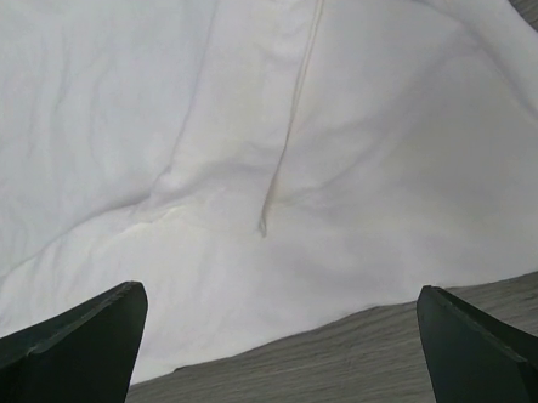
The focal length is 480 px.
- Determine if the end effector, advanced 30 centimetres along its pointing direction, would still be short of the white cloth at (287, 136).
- nope
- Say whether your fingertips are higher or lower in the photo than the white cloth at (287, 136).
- lower
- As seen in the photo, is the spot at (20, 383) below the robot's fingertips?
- yep
